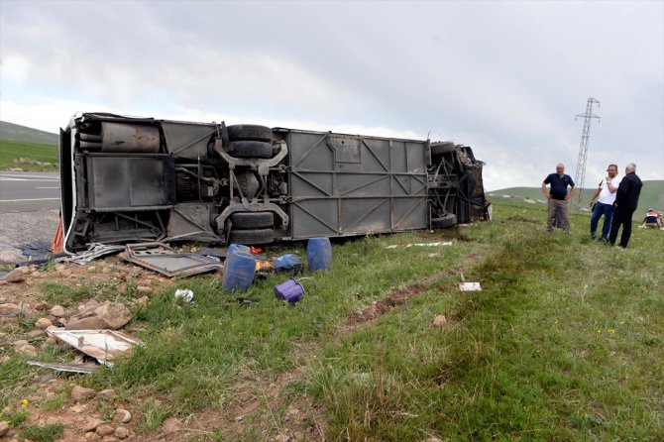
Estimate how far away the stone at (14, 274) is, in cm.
533.2
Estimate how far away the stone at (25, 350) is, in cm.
379.5
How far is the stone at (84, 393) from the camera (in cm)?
320.5
